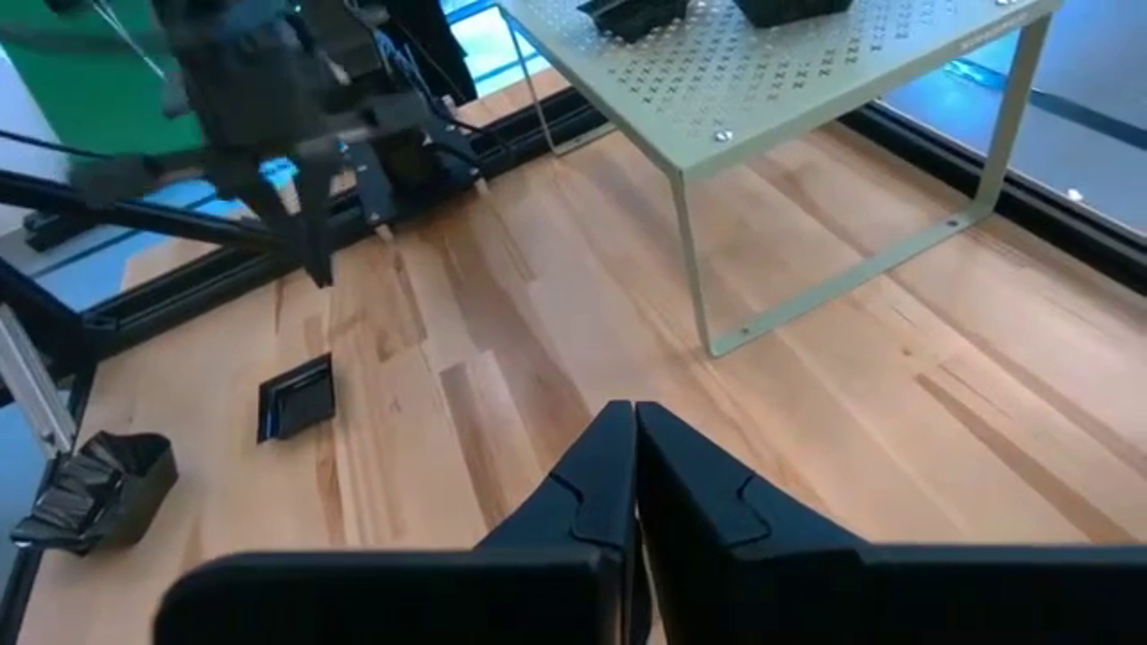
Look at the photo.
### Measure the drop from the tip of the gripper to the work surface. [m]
0.22

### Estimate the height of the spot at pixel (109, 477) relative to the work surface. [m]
0.03

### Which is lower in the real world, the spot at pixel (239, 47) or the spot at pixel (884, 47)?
spot at pixel (884, 47)

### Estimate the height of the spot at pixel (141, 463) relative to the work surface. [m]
0.03

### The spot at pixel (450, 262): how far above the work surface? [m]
0.00

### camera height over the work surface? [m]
0.32

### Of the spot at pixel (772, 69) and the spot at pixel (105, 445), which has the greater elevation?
spot at pixel (772, 69)

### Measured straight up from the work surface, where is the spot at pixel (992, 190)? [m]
0.02

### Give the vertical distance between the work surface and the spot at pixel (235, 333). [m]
0.00

